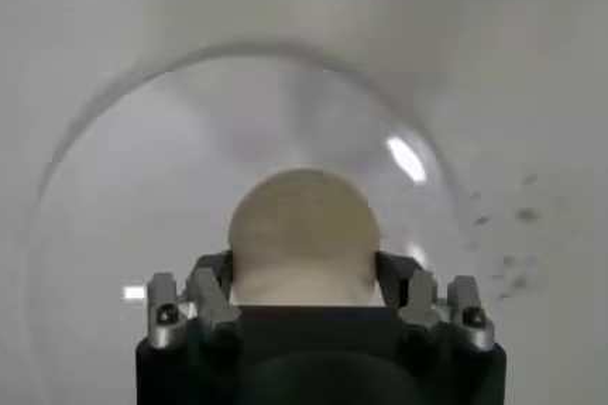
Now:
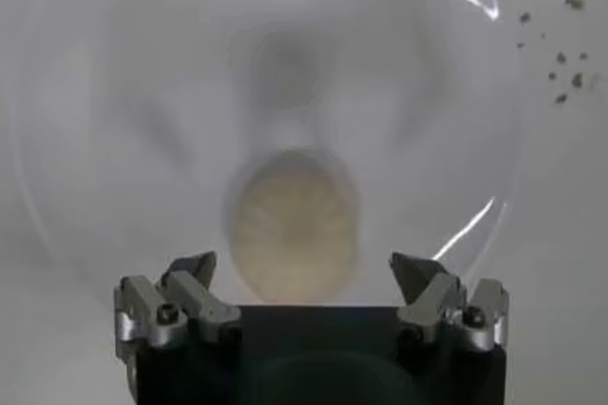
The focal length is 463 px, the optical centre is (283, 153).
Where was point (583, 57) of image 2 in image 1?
[527, 263]
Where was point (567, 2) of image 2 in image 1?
[520, 214]
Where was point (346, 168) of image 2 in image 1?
hidden
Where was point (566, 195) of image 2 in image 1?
hidden
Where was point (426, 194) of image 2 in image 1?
hidden
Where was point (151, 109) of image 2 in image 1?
[144, 252]
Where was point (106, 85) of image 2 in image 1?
[109, 225]
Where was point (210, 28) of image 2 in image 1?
[210, 190]
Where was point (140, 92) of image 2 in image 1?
[137, 235]
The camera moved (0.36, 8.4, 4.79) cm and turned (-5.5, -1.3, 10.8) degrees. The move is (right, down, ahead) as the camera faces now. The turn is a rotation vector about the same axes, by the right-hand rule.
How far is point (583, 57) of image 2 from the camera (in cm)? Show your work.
Match in image 1: (527, 263)
Lens distortion: small
With the camera's turn undone = (527, 263) rotated by (5.5, 1.3, -10.8) degrees = (549, 170)
Parallax in y = 170 − 57 = 113 px
Pixels from centre = 170 − 153 = 17 px
Depth = (focal length × move down − pixels from centre × move ahead) / parallax = (463 × 8.4 − 17 × 4.79) / 113 = (3889.2 − 81.43) / 113 = 3807.77 / 113 = 33.7 cm
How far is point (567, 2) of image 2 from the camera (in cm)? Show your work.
Match in image 1: (520, 214)
Lens distortion: small
With the camera's turn undone = (520, 214) rotated by (5.5, 1.3, -10.8) degrees = (536, 123)
Parallax in y = 123 − 2 = 121 px
Pixels from centre = 123 − 153 = -30 px
Depth = (focal length × move down − pixels from centre × move ahead) / parallax = (463 × 8.4 − (-30) × 4.79) / 121 = (3889.2 − (-143.7)) / 121 = 4032.9 / 121 = 33.3 cm
